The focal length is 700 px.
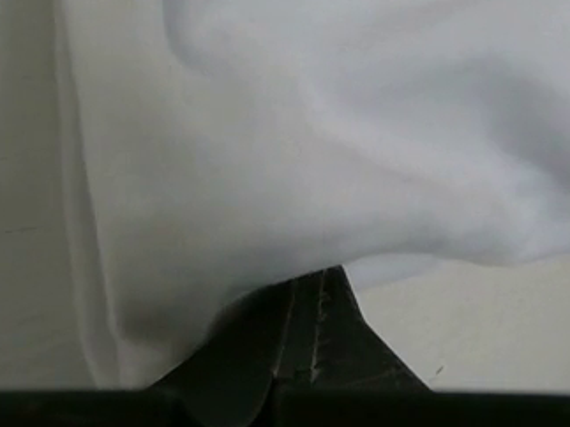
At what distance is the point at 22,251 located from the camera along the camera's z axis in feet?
0.38

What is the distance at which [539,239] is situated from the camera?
18.4cm

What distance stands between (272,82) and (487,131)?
60 millimetres

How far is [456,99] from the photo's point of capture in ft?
0.49

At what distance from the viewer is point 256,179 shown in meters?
0.12

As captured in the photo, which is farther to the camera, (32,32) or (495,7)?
(495,7)

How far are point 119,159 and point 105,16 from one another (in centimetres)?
2.3

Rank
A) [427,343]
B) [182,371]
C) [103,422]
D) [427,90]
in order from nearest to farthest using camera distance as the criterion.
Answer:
[103,422] → [182,371] → [427,90] → [427,343]

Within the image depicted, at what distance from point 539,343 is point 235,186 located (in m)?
0.14

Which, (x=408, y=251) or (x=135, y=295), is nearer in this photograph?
(x=135, y=295)

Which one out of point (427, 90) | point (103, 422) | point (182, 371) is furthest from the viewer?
point (427, 90)

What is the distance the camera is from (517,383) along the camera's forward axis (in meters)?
0.22

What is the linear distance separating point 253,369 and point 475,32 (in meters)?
0.09

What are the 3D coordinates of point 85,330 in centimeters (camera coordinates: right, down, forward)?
(-3.6, 2.1, 12.9)

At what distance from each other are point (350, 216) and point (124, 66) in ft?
0.17

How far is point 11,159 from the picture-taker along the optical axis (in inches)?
4.29

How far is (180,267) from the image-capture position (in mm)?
126

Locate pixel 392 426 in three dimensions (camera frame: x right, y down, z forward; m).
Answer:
(0.005, 0.010, 0.033)

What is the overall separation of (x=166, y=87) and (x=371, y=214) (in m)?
0.05

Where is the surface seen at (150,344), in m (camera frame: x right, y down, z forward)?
(-0.025, 0.024, 0.131)

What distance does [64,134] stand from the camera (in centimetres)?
11.2

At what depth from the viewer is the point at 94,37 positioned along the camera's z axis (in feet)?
0.35
